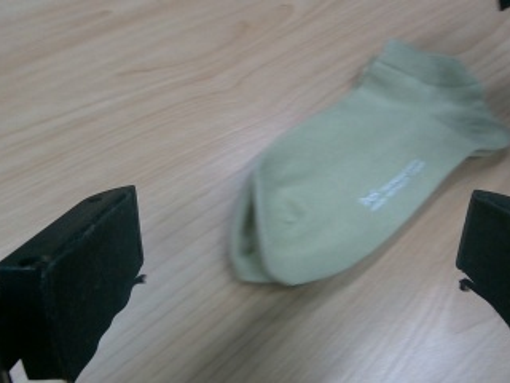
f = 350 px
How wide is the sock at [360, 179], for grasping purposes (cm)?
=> Approximately 7.8 centimeters
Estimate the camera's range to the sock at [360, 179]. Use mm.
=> Approximately 193 millimeters
